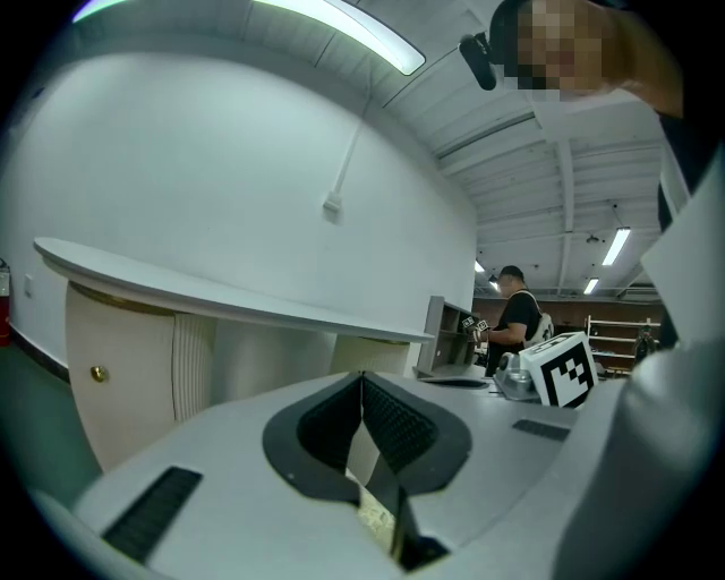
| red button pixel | Not in this picture. |
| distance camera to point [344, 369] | 54 cm. |
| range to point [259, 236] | 69 cm. |
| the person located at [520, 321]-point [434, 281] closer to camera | The person located at [520, 321]. |
